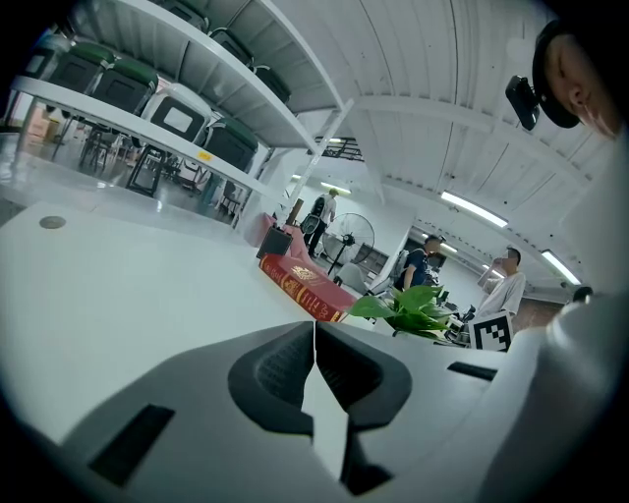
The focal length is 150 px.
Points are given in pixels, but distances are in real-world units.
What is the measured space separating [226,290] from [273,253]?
224 millimetres

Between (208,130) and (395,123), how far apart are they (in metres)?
2.459

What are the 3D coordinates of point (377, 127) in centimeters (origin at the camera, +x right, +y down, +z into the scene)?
(106.6, -199.6, 196.0)

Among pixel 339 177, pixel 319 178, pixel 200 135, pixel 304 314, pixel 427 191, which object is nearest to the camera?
pixel 304 314

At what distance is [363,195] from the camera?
4.662 metres

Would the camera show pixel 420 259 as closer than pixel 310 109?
No

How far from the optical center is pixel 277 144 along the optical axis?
1.112 m

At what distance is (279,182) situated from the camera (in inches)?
52.57

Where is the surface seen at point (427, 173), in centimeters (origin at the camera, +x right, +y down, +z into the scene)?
(219.0, -143.1, 229.4)

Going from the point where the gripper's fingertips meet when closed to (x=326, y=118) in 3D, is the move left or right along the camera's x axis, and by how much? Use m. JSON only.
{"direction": "right", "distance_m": 0.136}

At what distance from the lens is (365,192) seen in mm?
4645

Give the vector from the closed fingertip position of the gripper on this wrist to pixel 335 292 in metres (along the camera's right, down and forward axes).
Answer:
(0.056, 0.078, 0.312)

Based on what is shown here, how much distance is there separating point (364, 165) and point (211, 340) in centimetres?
443.7

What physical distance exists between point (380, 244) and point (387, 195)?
1.521m

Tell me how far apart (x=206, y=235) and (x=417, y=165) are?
10.996 feet

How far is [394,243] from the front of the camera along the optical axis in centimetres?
411.4

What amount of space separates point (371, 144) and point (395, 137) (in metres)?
0.469

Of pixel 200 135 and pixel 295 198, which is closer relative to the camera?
pixel 200 135

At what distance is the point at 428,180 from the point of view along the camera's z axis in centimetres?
243.5

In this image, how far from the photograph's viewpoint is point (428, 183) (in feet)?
8.326

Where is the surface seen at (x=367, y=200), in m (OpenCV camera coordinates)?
(1.741, -1.515, 4.583)

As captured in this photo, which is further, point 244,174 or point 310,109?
point 310,109

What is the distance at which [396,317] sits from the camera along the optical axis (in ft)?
0.733

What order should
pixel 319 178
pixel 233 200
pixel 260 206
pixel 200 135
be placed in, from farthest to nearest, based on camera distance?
pixel 319 178 → pixel 233 200 → pixel 260 206 → pixel 200 135

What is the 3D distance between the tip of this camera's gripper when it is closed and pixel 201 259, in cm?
33.4

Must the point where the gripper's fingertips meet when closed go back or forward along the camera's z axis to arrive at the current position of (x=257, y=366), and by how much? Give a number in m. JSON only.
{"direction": "back", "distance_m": 0.054}

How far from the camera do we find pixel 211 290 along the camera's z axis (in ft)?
0.774
